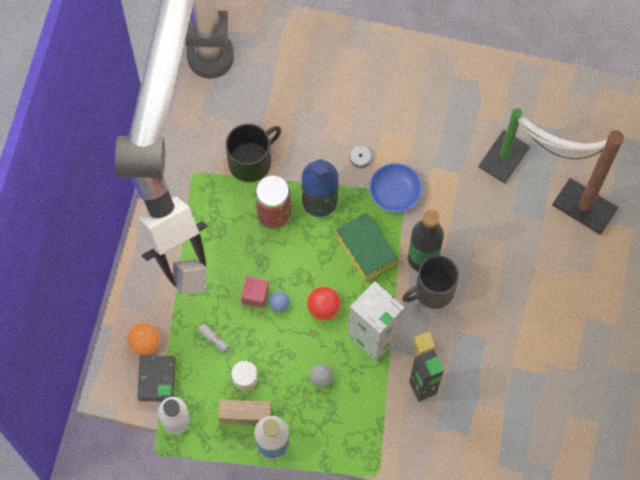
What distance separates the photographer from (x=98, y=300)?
4.014 metres

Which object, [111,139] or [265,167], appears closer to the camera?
[265,167]

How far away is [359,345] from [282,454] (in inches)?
10.04

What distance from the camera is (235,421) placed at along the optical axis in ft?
9.931

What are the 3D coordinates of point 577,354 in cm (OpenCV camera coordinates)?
(48.6, 21.6, 310.0)

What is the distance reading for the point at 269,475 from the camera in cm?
392.2

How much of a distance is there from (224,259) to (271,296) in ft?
0.421

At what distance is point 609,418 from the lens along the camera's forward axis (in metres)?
3.060

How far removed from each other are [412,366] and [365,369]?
5.64 inches

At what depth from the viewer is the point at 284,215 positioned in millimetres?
3126

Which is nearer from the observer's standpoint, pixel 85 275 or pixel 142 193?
pixel 142 193

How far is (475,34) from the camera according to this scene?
14.127ft

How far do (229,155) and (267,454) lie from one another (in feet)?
1.879

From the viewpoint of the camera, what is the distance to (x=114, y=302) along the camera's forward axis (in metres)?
3.129

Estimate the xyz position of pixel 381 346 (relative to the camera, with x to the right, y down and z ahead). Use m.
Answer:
(0.113, 0.196, 3.025)

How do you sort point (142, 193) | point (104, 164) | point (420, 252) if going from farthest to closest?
point (104, 164), point (420, 252), point (142, 193)

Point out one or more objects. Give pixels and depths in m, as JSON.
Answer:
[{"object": "bowl", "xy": [395, 187], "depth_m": 3.204}]

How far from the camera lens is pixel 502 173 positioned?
320.3 centimetres
